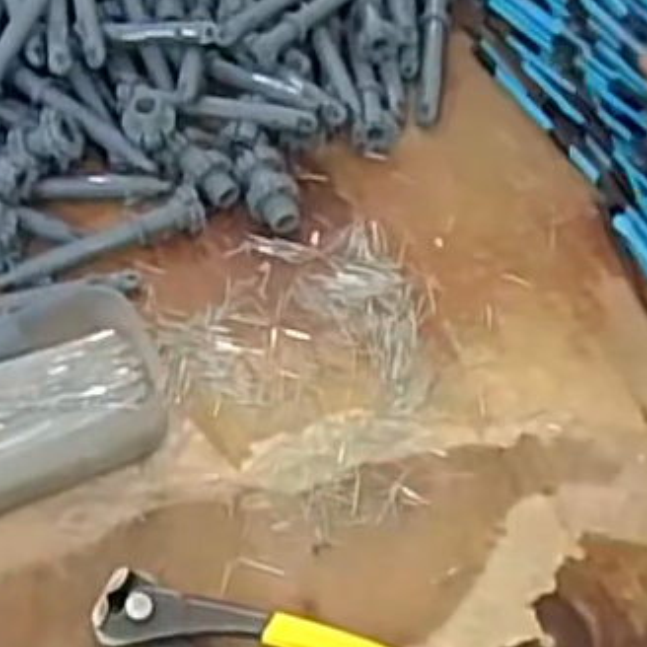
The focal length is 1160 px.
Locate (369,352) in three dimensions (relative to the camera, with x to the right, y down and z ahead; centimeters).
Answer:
(1.9, 1.2, 49.4)

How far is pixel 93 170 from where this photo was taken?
0.545m

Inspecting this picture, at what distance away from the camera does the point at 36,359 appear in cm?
46.2

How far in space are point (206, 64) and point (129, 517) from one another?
0.233m

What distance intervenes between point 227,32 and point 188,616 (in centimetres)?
27.7

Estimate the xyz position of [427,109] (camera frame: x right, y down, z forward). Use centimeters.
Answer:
(5.0, -10.6, 57.5)

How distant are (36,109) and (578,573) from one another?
0.311 meters

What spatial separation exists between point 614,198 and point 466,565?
0.643 feet

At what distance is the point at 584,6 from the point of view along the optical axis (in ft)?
1.950

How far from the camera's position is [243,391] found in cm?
47.7

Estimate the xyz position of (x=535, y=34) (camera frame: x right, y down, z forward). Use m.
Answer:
(0.105, -0.146, 0.592)

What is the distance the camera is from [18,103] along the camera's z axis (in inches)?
21.07

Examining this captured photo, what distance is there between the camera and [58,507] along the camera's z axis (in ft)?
1.459

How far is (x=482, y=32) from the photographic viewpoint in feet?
1.993

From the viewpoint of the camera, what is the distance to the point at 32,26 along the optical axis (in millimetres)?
532

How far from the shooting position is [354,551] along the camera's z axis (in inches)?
17.51

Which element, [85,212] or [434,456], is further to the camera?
[85,212]

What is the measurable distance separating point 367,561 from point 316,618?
35mm

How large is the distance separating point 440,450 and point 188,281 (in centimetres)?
13.2
